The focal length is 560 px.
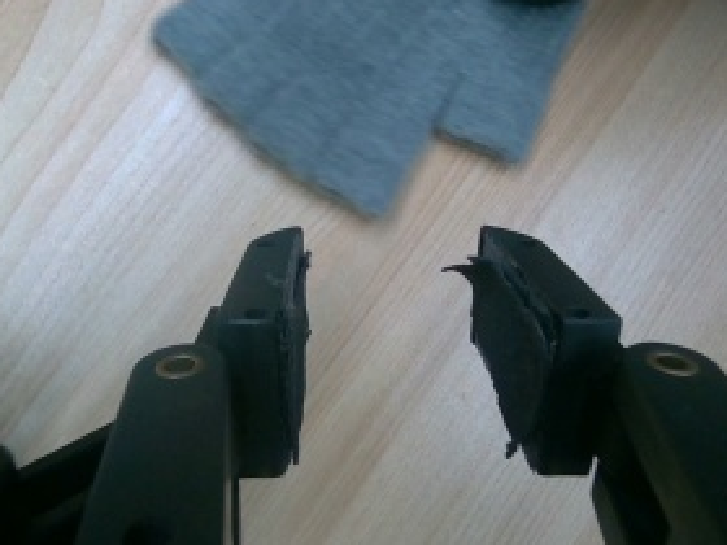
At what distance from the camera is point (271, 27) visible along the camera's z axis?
0.177 meters

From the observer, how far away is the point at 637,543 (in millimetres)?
69

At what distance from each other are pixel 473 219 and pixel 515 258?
8.1 cm

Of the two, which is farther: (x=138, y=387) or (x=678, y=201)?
(x=678, y=201)

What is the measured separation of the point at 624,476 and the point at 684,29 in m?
0.178

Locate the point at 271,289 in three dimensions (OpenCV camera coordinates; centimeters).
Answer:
(-1.5, 0.3, 8.8)

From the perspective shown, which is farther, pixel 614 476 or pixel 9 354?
pixel 9 354

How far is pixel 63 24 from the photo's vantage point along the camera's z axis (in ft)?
0.578

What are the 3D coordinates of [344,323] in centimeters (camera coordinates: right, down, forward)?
(-0.6, 1.5, 16.8)

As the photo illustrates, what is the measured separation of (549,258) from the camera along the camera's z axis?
9.7 cm

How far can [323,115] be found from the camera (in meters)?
0.172

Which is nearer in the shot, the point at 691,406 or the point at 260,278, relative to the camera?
the point at 691,406

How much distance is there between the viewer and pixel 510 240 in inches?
4.09

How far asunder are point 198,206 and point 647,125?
0.482ft

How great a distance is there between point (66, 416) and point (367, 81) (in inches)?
5.25

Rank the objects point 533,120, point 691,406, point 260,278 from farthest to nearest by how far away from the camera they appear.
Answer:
point 533,120 > point 260,278 > point 691,406

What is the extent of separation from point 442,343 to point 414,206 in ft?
0.142

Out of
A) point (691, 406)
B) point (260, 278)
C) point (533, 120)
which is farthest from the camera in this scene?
point (533, 120)

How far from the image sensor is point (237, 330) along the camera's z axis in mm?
78

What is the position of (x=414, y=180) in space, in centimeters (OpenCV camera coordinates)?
(1.6, -2.9, 17.7)

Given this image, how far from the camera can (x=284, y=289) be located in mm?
89

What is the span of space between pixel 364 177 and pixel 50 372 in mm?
109

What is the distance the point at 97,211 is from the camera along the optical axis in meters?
0.167
